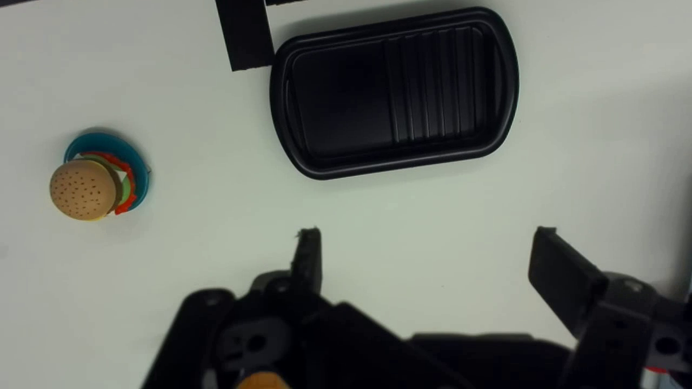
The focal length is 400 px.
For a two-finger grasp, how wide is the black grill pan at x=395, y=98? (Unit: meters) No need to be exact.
I'd put it at 0.15 m.
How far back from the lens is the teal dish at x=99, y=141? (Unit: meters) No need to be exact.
Maybe 0.45 m.
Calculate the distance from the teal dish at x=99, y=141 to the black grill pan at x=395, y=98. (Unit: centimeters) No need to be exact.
Roughly 34 cm in a straight line.
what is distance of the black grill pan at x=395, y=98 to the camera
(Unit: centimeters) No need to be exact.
Roughly 44 cm from the viewpoint.
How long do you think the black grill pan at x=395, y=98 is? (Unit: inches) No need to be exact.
Approximately 10 in.
